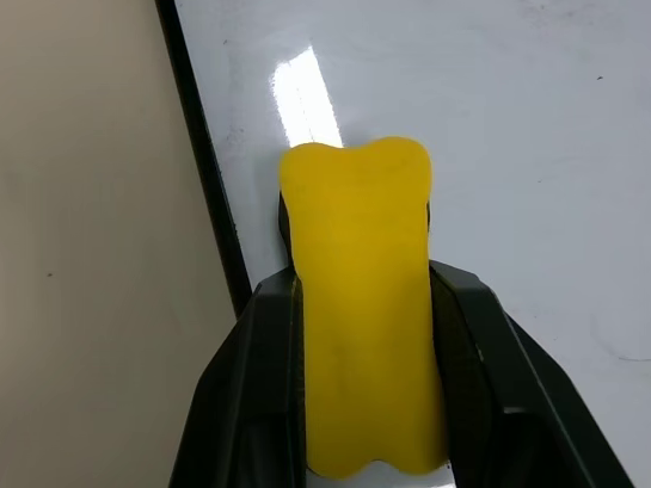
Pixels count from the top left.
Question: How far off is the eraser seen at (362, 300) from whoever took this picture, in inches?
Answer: The eraser seen at (362, 300) sits about 3.4 in away.

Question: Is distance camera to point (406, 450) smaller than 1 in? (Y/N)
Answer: N.

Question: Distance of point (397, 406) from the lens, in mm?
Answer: It's 84 mm away.

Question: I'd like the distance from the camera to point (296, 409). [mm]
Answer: Around 63 mm.

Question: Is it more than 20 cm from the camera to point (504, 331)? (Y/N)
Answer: N.

